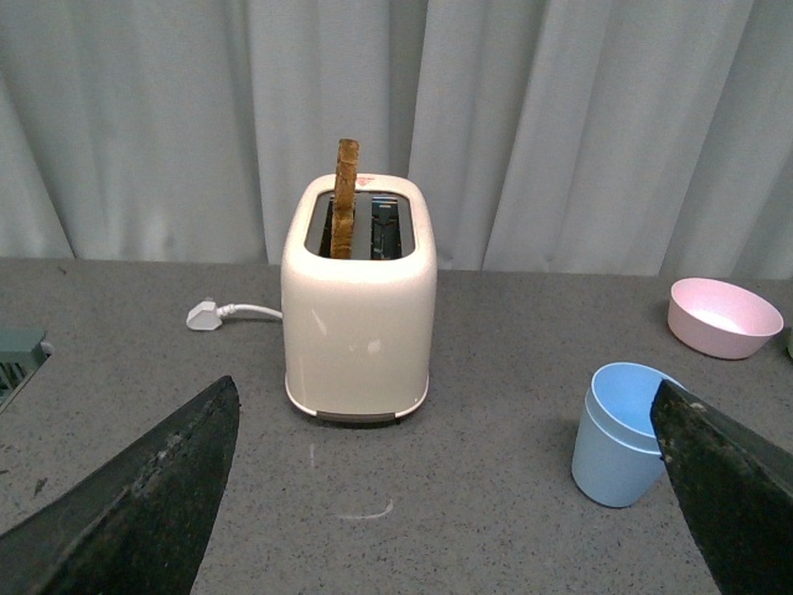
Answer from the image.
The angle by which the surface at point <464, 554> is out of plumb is 90 deg.
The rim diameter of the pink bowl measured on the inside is 11 centimetres.
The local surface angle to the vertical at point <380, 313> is 3 deg.
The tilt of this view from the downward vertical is 57 deg.
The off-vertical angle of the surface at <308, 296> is 9 deg.
